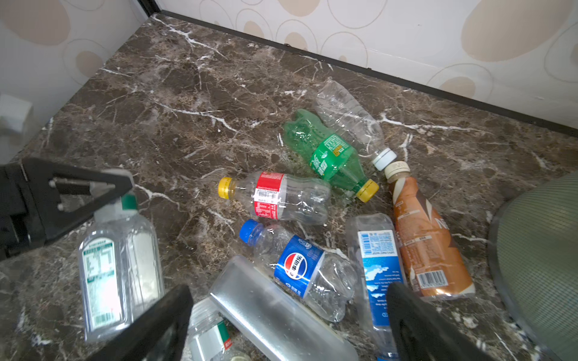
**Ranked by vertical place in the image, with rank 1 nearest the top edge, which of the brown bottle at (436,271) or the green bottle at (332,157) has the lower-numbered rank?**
the green bottle

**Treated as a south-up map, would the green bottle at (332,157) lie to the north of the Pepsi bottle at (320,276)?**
no

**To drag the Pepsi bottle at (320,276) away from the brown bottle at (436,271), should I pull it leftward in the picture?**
yes

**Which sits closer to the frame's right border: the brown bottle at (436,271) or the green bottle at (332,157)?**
the brown bottle

